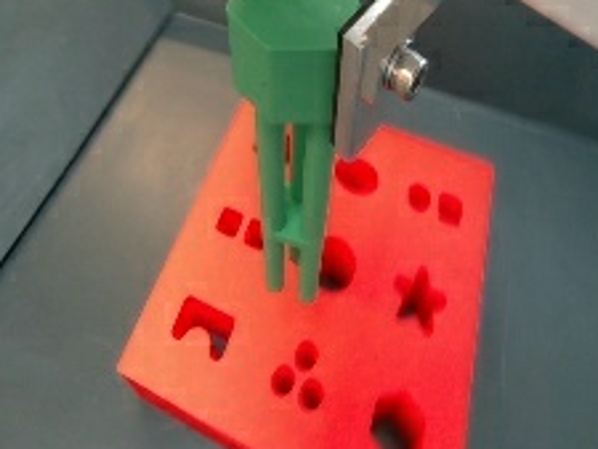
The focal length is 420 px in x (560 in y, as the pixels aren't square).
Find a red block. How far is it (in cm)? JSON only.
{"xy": [357, 399], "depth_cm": 27.1}
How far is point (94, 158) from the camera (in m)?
0.433
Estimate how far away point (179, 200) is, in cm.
40.5
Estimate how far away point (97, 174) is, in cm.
42.3
